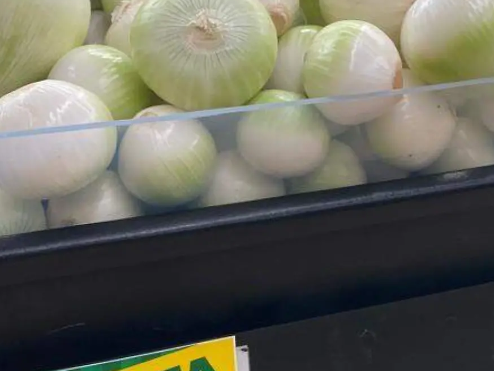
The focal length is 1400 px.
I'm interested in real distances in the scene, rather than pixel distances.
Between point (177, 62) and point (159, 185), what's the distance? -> It comes to 3.4 inches.
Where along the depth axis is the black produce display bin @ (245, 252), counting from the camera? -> Around 37.3 inches.
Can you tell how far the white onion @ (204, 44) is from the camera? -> The depth is 37.2 inches.
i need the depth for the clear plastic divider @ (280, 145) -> The depth is 37.2 inches.
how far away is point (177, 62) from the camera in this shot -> 37.2 inches from the camera.
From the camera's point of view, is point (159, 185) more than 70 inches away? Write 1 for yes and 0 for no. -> 0
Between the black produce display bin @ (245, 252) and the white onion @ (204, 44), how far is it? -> Around 5.6 inches.
